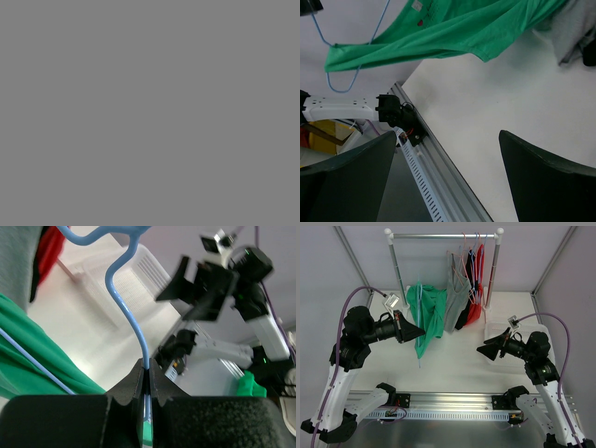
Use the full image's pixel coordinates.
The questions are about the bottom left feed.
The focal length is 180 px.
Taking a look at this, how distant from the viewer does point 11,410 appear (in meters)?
0.03

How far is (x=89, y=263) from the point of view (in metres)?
0.55

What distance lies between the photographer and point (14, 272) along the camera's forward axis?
1.284 feet

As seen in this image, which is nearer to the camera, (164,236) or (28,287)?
(28,287)

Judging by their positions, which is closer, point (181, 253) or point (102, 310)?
point (102, 310)

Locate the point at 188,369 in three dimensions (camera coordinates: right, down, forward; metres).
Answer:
(0.171, 0.128, 0.784)

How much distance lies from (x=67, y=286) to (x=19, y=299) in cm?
17.9

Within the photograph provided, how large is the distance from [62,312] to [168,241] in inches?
21.20

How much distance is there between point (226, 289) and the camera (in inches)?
13.33

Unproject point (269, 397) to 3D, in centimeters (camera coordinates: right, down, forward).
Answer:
(136.0, 64.6, 201.7)

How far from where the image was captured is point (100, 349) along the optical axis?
1.883ft

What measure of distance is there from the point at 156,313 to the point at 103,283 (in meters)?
0.24

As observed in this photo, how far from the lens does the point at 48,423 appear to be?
0.03 metres

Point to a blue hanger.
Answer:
[144, 350]

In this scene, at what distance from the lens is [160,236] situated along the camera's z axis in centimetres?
78.2

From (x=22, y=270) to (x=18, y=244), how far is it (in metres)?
0.06

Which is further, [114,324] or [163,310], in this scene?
[163,310]

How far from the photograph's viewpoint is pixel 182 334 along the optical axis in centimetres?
63.4
